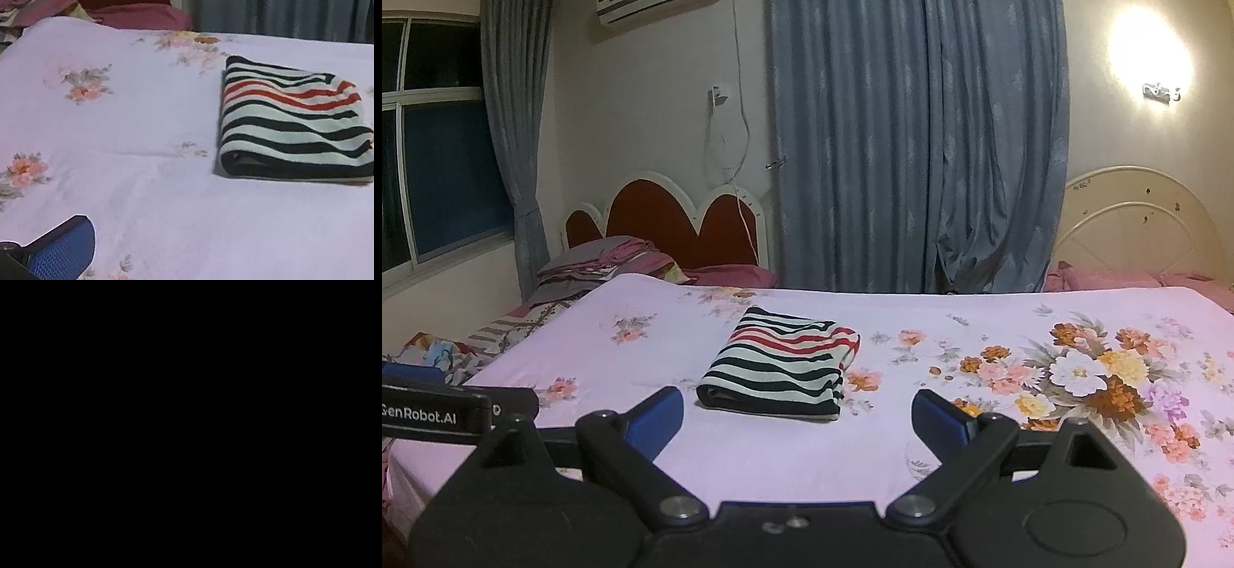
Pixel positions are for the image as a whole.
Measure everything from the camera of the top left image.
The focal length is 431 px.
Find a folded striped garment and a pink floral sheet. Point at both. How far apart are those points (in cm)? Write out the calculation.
Folded striped garment: pixel (295, 122), depth ≈ 61.1 cm
Pink floral sheet: pixel (134, 168), depth ≈ 58.1 cm
Difference in the image plane ≈ 23.3 cm
Depth difference = 61.1 − 58.1 = 3.0 cm
Distance = √(difference in the image plane² + depth difference²) = √(23.3² + 3.0²) = 23.5 cm
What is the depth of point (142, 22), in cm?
184.1
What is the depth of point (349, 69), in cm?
86.2
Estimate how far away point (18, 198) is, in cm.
51.2
